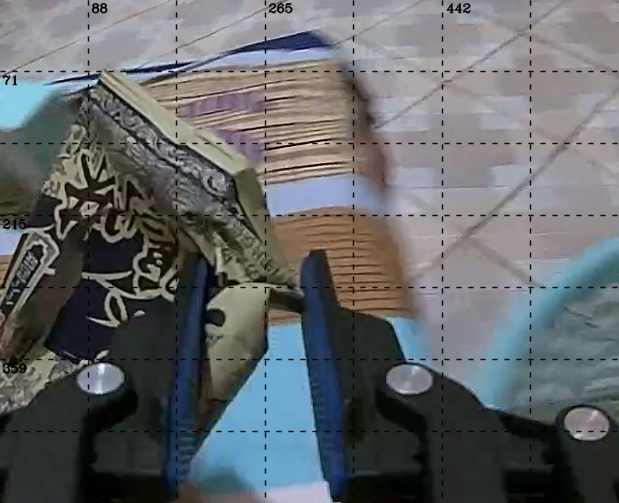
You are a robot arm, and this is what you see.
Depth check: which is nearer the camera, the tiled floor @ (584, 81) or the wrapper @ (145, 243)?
the wrapper

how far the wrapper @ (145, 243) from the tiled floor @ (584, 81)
123.7 cm

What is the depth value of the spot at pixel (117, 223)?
14.3 cm

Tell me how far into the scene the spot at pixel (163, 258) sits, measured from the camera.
14.0 cm

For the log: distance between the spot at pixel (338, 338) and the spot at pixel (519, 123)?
109.8 cm

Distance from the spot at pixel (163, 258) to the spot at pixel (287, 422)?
12.5 cm

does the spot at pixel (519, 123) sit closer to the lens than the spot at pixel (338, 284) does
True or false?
false

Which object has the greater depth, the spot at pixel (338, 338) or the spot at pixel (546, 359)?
the spot at pixel (546, 359)

